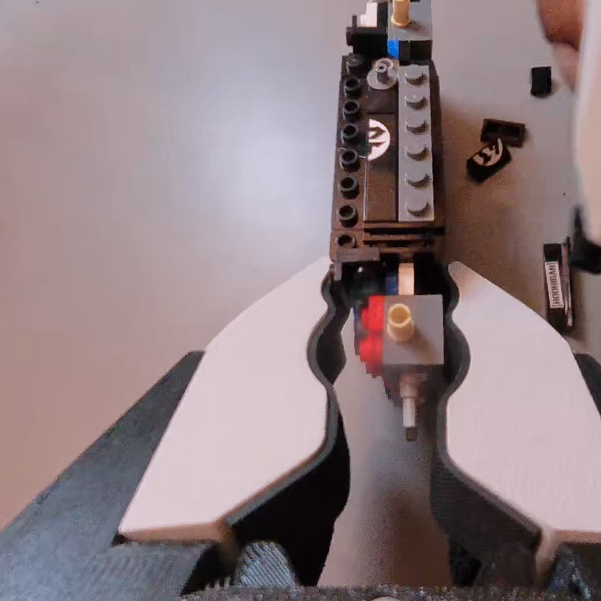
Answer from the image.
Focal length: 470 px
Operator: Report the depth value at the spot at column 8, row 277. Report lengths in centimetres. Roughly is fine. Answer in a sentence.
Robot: In camera coordinates, the spot at column 8, row 277 has a depth of 23 centimetres.
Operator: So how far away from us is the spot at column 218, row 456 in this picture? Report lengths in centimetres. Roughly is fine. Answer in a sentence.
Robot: Relative to the camera, the spot at column 218, row 456 sits at a depth of 8 centimetres.
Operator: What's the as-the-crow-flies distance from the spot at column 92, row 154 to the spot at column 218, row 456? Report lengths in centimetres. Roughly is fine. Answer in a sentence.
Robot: A straight line from the spot at column 92, row 154 to the spot at column 218, row 456 would be 20 centimetres long.
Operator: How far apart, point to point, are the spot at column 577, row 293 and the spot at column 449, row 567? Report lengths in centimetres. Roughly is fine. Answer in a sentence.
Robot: In the real scene, the spot at column 577, row 293 and the spot at column 449, row 567 are separated by 10 centimetres, point to point.
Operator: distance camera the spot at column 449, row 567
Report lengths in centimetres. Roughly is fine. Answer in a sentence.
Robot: Judging by eye, the spot at column 449, row 567 is 14 centimetres from the camera.
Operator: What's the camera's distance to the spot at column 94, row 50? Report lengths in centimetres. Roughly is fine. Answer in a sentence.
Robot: The camera's distance to the spot at column 94, row 50 comes out to 26 centimetres.
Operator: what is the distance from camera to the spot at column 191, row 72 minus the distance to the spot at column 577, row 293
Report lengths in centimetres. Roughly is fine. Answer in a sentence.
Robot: The distance from the camera to the spot at column 191, row 72 minus the distance to the spot at column 577, row 293 comes out to 9 centimetres.
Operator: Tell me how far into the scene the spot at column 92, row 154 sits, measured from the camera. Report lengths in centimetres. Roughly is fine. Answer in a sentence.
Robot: The z-distance from the camera to the spot at column 92, row 154 is 24 centimetres.
